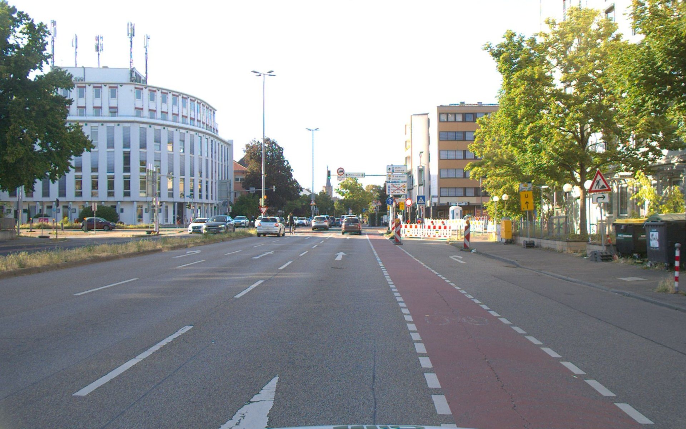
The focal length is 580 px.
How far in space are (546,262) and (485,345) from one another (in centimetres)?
1418

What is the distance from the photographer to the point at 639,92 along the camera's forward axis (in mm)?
12197

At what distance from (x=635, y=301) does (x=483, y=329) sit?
15.1ft

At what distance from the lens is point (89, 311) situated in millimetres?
9192

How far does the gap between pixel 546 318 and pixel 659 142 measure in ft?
61.8

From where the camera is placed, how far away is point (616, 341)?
728 cm

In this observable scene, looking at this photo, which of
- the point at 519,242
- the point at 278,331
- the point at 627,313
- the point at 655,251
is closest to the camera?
the point at 278,331

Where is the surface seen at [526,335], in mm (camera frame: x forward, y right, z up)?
(7724, 2380, -1582)

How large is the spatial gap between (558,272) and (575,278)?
7.01 feet

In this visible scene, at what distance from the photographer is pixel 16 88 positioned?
37.6 metres

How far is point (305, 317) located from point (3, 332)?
4065 mm

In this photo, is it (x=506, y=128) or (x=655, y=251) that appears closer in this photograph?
(x=655, y=251)

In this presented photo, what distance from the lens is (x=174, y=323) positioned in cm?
814

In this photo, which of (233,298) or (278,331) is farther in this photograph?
(233,298)

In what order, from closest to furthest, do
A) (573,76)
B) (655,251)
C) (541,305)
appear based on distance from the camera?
(541,305) < (655,251) < (573,76)

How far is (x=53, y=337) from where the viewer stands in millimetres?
7303

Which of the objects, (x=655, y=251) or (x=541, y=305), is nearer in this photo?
(x=541, y=305)

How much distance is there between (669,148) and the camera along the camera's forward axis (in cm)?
2444

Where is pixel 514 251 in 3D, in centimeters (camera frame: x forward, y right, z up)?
(2529, 726, -170)

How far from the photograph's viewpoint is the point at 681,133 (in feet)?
52.8

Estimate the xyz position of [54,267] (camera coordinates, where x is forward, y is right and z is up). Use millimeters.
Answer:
(15820, -8064, -1471)

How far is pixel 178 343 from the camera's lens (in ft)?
22.7

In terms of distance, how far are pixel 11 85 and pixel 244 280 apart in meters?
32.5
